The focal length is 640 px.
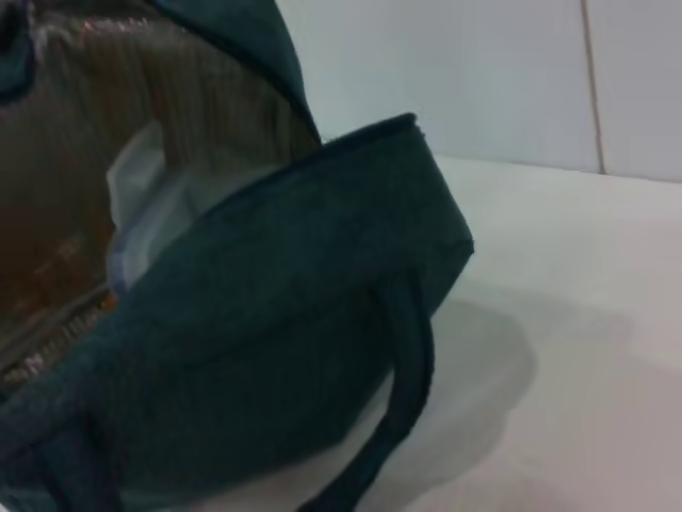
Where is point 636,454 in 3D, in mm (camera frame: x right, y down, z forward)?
(120, 82, 270)

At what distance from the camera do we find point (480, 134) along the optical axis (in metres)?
0.51

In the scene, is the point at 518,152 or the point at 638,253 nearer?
the point at 638,253

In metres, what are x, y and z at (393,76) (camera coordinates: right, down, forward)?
(0.037, -0.150, 0.532)

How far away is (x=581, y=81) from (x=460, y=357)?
20.4 cm

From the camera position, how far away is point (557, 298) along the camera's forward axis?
36.3cm

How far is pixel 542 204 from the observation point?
1.465 feet

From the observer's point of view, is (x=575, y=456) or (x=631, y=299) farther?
(x=631, y=299)

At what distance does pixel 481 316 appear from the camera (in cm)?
37.0

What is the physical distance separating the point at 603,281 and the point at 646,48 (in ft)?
0.46

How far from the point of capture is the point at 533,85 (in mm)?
446

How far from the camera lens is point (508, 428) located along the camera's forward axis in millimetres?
301

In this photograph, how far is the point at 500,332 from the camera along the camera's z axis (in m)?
0.35

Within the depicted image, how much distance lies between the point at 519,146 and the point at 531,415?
24.4cm

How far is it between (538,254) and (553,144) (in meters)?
0.10

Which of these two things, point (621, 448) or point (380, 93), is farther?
point (380, 93)

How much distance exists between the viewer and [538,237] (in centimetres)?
41.7
